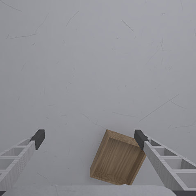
- distance from camera to the point at (73,35)?
- Estimated at 0.236 meters.
- What's the range from the camera to the point at (126,104)?
- Roughly 0.270 meters from the viewpoint.
- In this photo, does the tray at (117,159) lie less than 0.45 meters from the point the shot was taken from?
- yes
